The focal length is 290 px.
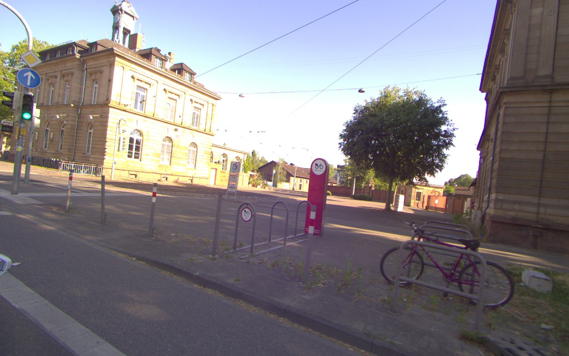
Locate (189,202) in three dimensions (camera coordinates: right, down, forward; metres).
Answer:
(-4.15, 0.69, 12.57)

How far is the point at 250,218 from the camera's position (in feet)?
17.8

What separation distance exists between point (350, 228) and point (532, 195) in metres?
6.30

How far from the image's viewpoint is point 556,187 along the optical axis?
32.0 feet

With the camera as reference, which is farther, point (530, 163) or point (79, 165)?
point (79, 165)

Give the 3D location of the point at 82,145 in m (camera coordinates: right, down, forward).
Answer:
(-18.58, -3.53, 26.69)

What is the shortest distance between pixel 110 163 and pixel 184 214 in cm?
1983

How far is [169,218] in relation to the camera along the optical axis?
8.45 meters

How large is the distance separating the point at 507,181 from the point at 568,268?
3.73m

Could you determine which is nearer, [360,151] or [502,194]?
[502,194]

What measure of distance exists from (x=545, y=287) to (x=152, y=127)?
97.8 ft

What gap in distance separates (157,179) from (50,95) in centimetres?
1421

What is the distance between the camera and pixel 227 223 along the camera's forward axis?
28.4 ft

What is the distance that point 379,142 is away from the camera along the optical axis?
21.2m

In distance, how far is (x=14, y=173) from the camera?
18.2 metres

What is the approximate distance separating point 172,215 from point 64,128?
26.1 m

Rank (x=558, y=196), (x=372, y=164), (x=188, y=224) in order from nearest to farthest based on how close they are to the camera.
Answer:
(x=188, y=224)
(x=558, y=196)
(x=372, y=164)

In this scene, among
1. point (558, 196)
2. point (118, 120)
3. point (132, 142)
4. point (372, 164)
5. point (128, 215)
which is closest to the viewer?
point (128, 215)

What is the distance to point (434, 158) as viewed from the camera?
19.7m

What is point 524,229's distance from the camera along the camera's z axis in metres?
10.1

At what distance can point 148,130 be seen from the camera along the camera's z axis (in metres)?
27.9

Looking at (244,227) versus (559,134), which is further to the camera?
(559,134)

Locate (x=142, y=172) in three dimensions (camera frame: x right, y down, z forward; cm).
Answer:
(-1361, -122, 2780)
